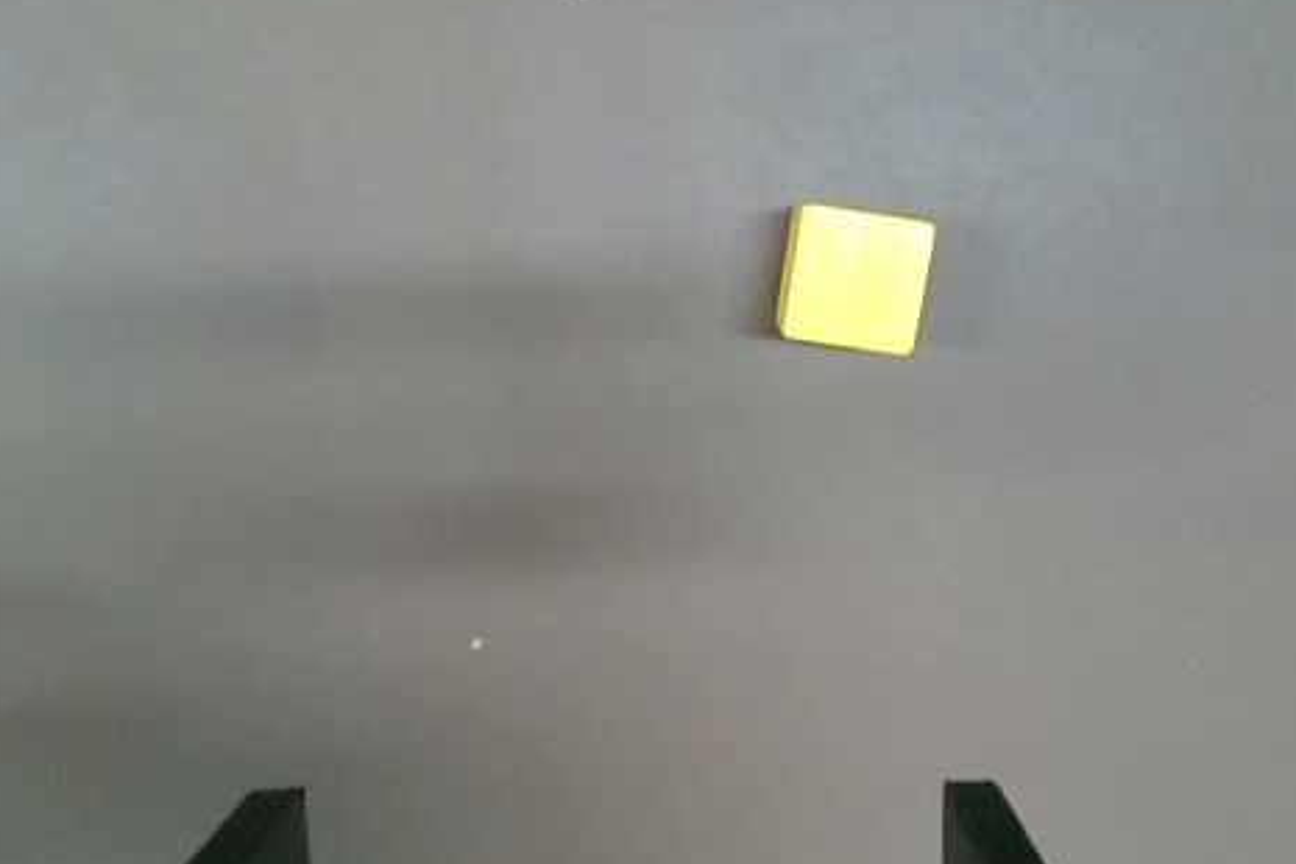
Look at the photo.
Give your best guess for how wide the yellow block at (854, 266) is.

Roughly 5.2 cm.

